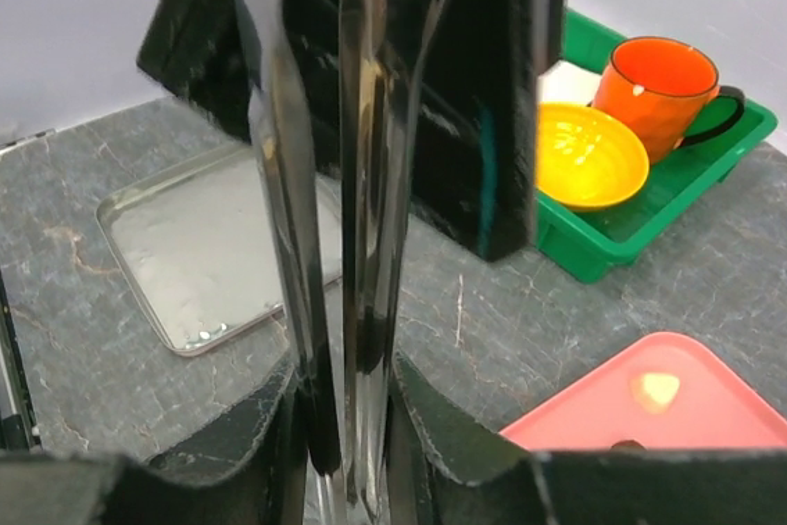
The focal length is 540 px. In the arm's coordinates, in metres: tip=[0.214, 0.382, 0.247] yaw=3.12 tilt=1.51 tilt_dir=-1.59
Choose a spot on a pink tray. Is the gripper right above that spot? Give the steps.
Pink tray: at (718, 411)
Spot straight below the gripper: (346, 355)
Error right in the image ~ 0.261 m
Error up in the image ~ 0.079 m, after correcting for the viewing angle (in raw pixels, the point is below the landing spot)
Image right, in the arm's axes = (cos(yaw), sin(yaw)) = (cos(3.12), sin(3.12)) = (-1.000, 0.022)
Image up, in the arm's axes = (-sin(yaw), cos(yaw)) = (-0.022, -1.000)
Move = error right * image right + error up * image up = 0.261 * (-1.000, 0.022) + 0.079 * (-0.022, -1.000) = (-0.263, -0.073) m
Target = tip + move = (0.214, 0.382) + (-0.263, -0.073) = (-0.049, 0.309) m
Distance to move = sqrt((-0.263)**2 + (-0.073)**2) = 0.273 m
Lined up (within 0.02 m)? 0.273 >= 0.02, so no
